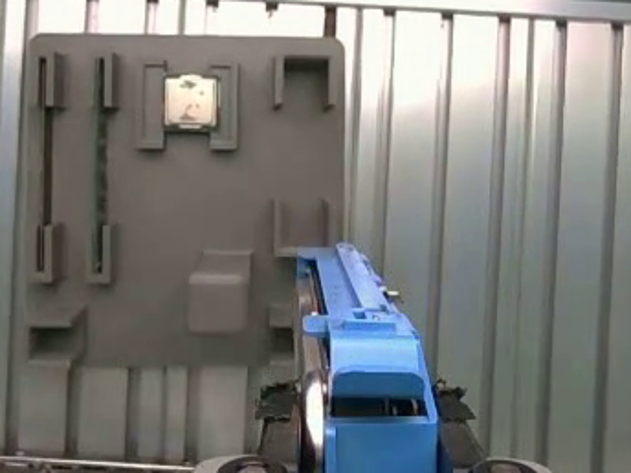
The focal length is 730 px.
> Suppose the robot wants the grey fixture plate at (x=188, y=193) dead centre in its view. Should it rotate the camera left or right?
left
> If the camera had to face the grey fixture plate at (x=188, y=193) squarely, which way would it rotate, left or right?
left
